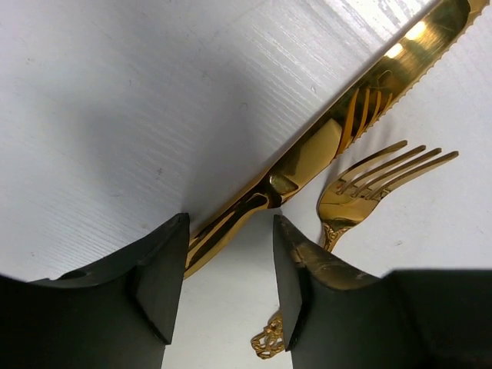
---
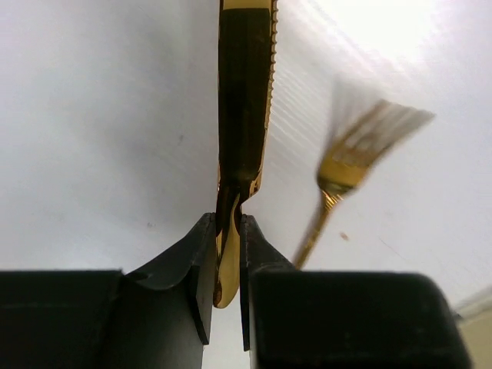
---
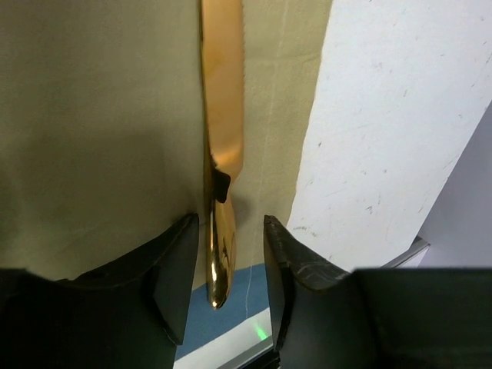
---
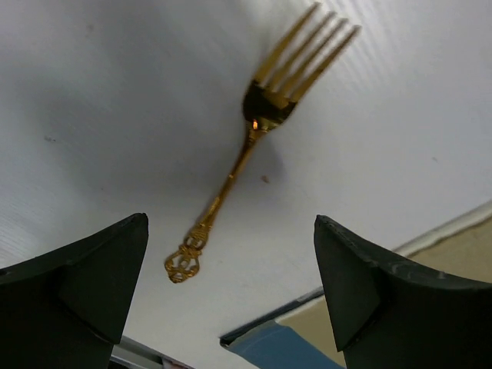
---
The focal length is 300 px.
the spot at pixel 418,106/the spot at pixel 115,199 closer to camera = The spot at pixel 418,106
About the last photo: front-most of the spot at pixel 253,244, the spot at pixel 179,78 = The spot at pixel 179,78
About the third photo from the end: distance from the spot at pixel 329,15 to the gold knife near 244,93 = 49 millimeters
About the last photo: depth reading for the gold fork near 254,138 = 164 millimeters
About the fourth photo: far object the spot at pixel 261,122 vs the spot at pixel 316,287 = The spot at pixel 316,287
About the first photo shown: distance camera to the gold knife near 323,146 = 123 millimeters
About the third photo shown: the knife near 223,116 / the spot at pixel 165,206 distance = 47 millimeters
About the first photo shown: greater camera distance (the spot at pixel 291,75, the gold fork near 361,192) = The gold fork near 361,192
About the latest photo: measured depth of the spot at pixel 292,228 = 206 millimeters
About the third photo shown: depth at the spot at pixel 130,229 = 129 millimeters
